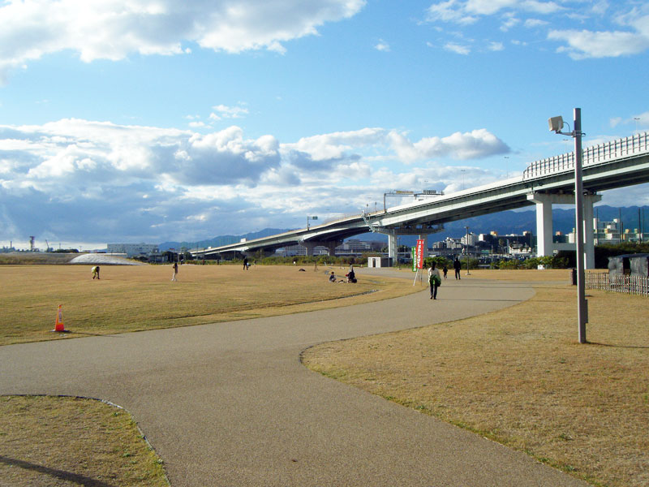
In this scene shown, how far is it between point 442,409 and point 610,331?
28.9 ft

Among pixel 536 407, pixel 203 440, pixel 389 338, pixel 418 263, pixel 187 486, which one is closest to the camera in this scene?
pixel 187 486

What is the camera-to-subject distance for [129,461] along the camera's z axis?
5.36 meters

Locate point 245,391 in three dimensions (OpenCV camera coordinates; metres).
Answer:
(-1.27, 2.38, 8.17)

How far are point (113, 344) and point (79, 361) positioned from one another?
2.37 meters

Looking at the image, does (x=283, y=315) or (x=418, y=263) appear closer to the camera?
(x=283, y=315)

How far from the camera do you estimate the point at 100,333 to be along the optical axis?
611 inches

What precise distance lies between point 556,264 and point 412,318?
47964mm

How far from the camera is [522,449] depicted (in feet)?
18.3

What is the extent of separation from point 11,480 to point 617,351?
11.1 metres

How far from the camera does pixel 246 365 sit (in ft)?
33.6

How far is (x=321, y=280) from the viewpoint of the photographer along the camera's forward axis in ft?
148

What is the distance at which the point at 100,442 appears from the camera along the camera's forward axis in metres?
5.91

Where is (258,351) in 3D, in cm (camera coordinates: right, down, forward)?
(-154, 251, 1187)

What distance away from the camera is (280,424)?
256 inches

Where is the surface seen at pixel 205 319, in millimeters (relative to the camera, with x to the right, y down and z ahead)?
(-4384, 2798, 18781)

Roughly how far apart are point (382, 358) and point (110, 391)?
207 inches

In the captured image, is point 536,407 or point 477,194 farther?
point 477,194

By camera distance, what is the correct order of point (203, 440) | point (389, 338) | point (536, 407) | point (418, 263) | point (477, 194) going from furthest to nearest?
point (477, 194), point (418, 263), point (389, 338), point (536, 407), point (203, 440)

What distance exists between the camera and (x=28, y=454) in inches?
216

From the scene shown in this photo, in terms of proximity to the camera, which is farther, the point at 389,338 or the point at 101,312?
the point at 101,312

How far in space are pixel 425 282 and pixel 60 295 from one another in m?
26.6

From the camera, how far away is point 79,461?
533 centimetres
